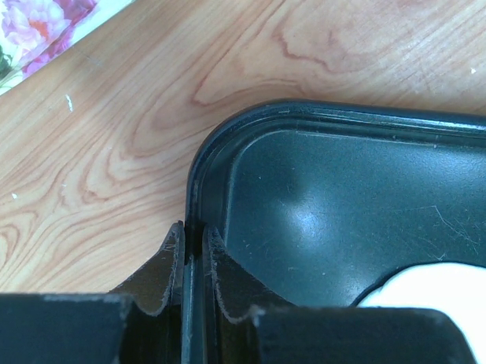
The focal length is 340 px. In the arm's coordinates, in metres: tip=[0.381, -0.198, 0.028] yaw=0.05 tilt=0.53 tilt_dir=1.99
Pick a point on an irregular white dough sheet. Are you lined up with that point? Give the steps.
Irregular white dough sheet: at (468, 291)
Going straight down, the gripper lands at: (202, 215)
Gap right in the image ~ 0.125 m
Gap up in the image ~ -0.025 m
Image right, in the arm's axes = (cos(yaw), sin(yaw)) = (cos(0.05), sin(0.05)) = (0.999, 0.050)
Image up, in the arm's axes = (-sin(yaw), cos(yaw)) = (-0.050, 0.999)
Move = gap right * image right + gap up * image up = 0.125 * (0.999, 0.050) + (-0.025) * (-0.050, 0.999) = (0.126, -0.019) m
Target = tip + move = (0.381, -0.198) + (0.126, -0.019) = (0.507, -0.217) m
Length of the move = sqrt(0.126**2 + (-0.019)**2) = 0.127 m
Lined up (within 0.02 m)? 0.127 >= 0.02, so no
